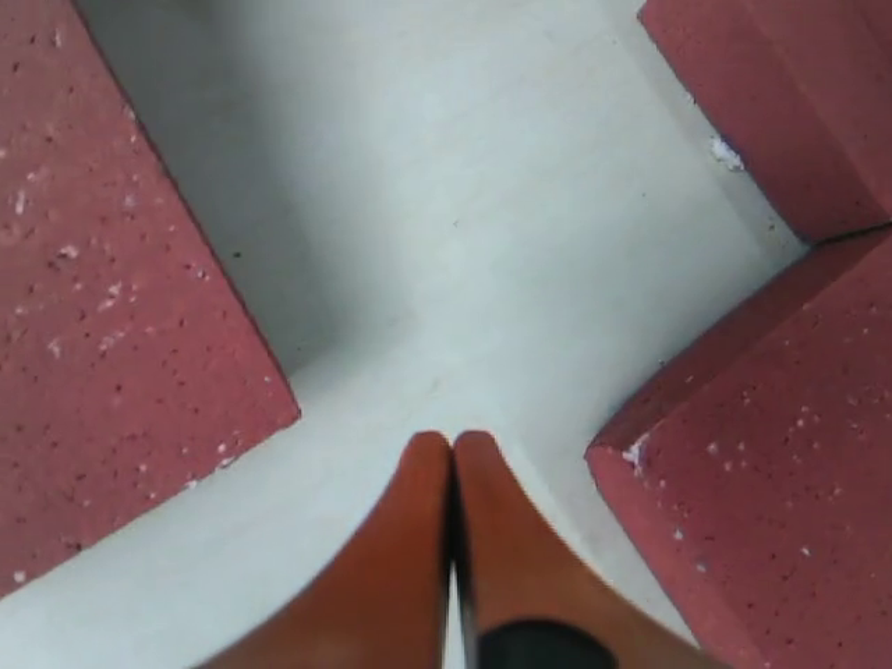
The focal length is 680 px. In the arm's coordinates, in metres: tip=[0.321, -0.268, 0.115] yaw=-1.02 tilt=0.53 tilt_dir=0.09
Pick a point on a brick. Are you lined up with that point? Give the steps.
Brick: pixel (141, 379)
Spot straight below the gripper: (361, 435)
Offset right in the picture ≈ -0.061 m
Offset up in the picture ≈ 0.019 m
Picture right, in the arm's axes = (cos(yaw), sin(yaw)) = (cos(-1.02), sin(-1.02)) = (0.523, -0.852)
Picture up, in the arm's axes = (-sin(yaw), cos(yaw)) = (0.852, 0.523)
Move = offset right · picture right + offset up · picture up = -0.061 · (0.523, -0.852) + 0.019 · (0.852, 0.523) = (-0.016, 0.062) m
New position = tip + move = (0.321, -0.268) + (-0.016, 0.062) = (0.305, -0.206) m
Distance to move = √((-0.016)² + 0.062²) = 0.064 m
Lined up (within 0.02 m)? 0.064 ≥ 0.02, so no
